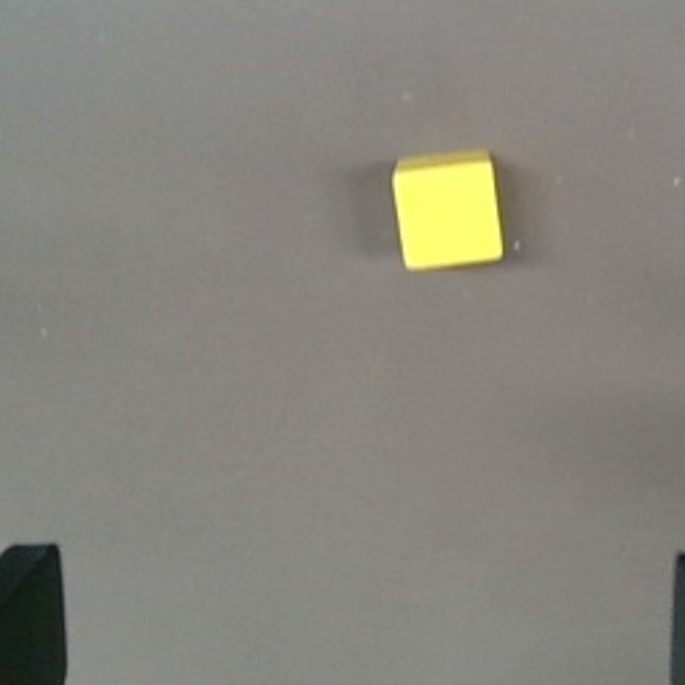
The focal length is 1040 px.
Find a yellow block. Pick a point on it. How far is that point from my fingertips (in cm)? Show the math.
Where the fingertips would meet: at (378, 578), depth ~ 16.4 cm
Yellow block: at (444, 194), depth ~ 51.2 cm
Forward = object depth - fingertip depth = 51.2 - 16.4 = 34.8 cm
Right of the fingertips ~ 0.9 cm
Down from the fingertips ~ -6.2 cm
Straight-line distance = sqrt(forward**2 + right**2 + down**2) = sqrt(34.8**2 + 0.9**2 + (-6.2)**2) = 35.4 cm
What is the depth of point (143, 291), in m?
0.581
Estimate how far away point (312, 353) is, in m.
0.585
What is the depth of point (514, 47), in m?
0.545
